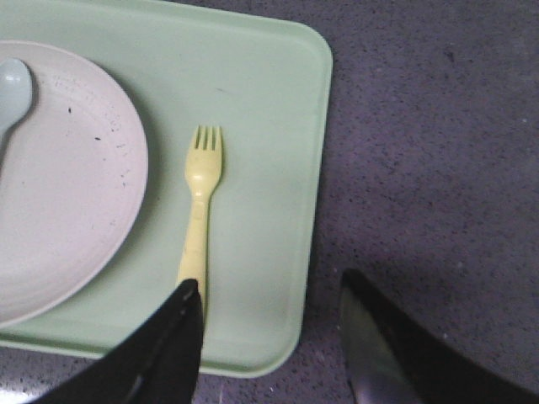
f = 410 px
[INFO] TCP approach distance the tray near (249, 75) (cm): 23.6
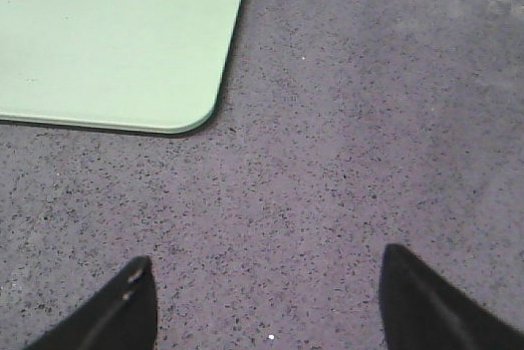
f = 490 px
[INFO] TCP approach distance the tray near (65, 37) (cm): 38.5
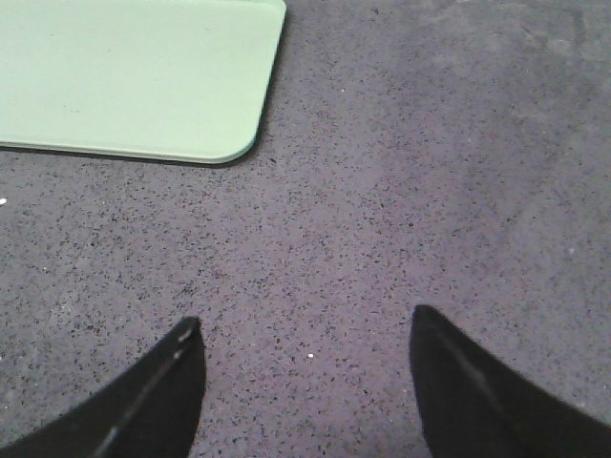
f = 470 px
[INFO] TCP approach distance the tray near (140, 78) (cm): 37.4
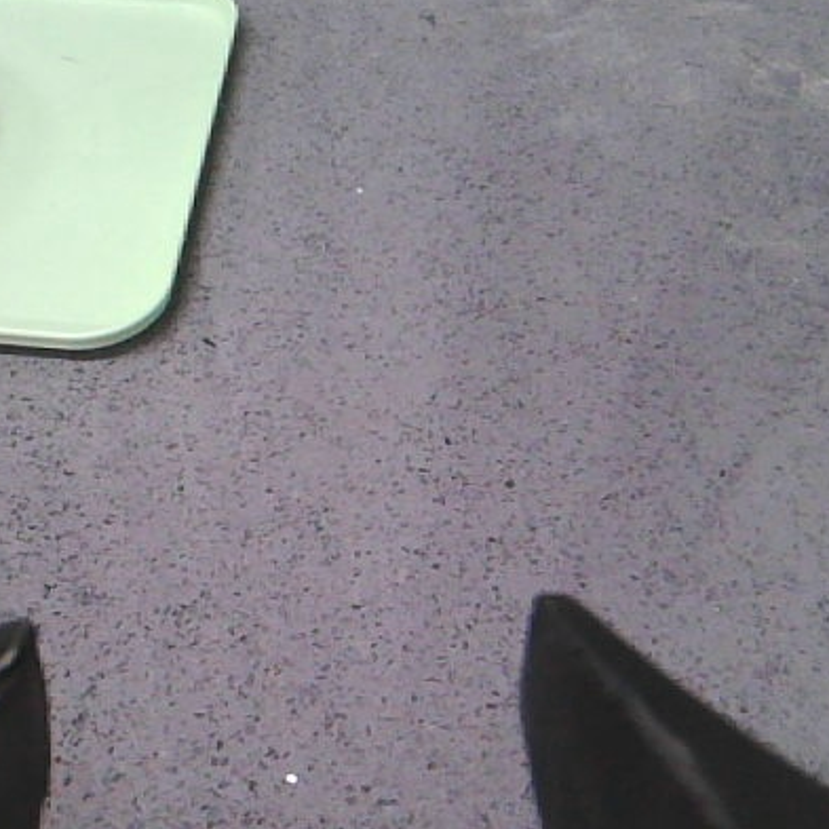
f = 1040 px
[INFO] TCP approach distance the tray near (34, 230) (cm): 33.7
